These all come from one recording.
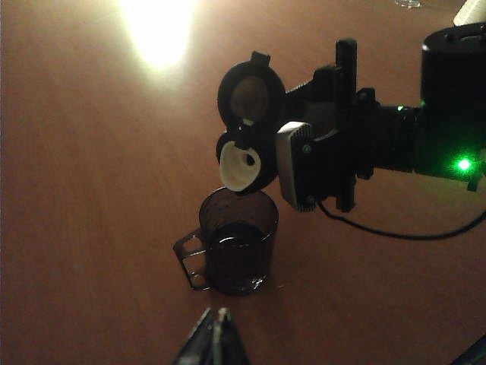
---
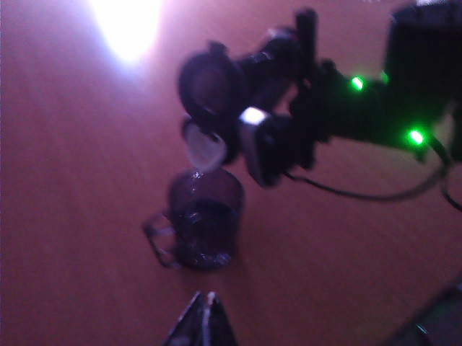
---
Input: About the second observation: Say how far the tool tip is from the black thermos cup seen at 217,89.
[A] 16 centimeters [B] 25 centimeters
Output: A
